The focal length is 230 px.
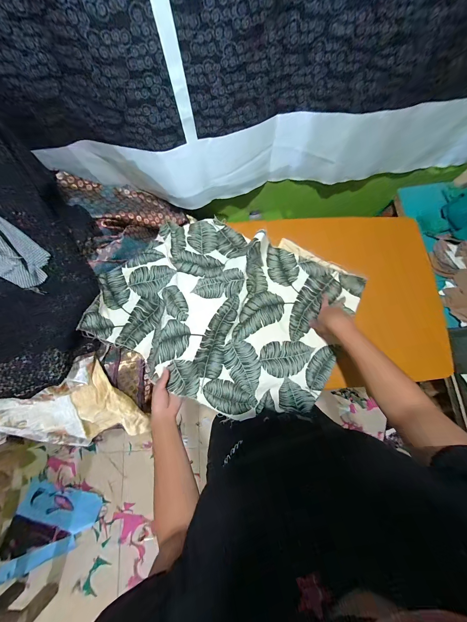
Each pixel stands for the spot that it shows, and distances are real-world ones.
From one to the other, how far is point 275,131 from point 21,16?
555mm

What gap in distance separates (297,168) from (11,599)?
7.155ft

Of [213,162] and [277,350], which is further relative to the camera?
[213,162]

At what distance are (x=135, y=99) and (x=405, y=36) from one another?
0.56 meters

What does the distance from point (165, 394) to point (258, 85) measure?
2.358ft

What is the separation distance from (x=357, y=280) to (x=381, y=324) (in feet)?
0.78

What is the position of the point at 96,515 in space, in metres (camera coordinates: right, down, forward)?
(-0.709, 1.065, 1.178)

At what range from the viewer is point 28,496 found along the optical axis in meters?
1.19

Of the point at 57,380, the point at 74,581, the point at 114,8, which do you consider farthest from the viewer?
the point at 74,581

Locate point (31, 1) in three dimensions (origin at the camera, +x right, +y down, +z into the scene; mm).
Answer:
(-310, -477, 349)

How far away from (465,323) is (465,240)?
0.942 ft

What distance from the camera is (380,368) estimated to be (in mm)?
393

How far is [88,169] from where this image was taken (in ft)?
2.29

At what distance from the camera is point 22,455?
1.22 m

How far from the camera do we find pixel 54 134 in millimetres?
550

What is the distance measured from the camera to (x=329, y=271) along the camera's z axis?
64.1cm

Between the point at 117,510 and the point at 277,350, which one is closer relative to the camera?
the point at 277,350

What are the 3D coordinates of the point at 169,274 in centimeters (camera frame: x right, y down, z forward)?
(-18.3, -10.4, 64.7)

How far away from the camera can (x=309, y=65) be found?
0.49 m

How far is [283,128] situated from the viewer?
0.65 meters

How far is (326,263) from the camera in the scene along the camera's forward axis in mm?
642

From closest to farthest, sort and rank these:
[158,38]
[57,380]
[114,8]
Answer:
[114,8]
[158,38]
[57,380]
